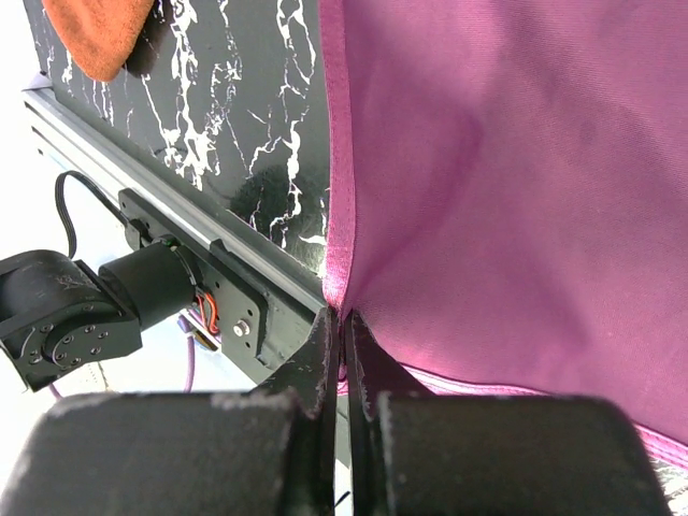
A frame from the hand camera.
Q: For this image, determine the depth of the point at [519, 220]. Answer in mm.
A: About 162 millimetres from the camera.
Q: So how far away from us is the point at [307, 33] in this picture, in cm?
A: The camera is 20.4 centimetres from the point at [307, 33].
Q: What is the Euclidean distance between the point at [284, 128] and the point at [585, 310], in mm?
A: Around 178 millimetres, point to point.
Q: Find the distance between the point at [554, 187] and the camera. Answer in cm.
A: It's roughly 15.1 centimetres from the lens.
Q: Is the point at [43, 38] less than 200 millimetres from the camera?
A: No.
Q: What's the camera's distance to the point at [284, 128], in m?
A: The camera is 0.240 metres from the point at [284, 128].
